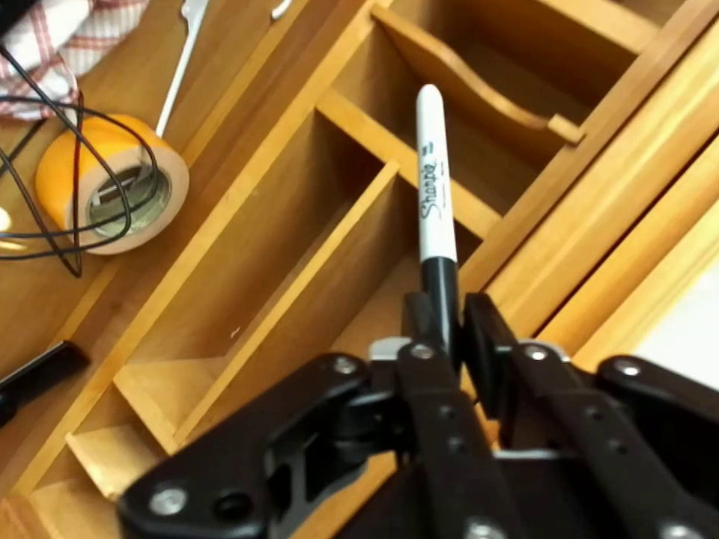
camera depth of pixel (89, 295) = 59.0 cm
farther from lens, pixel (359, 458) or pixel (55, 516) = Pixel (55, 516)
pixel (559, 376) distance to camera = 12.0 cm
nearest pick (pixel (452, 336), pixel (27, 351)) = Pixel (452, 336)
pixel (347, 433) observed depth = 12.0 cm
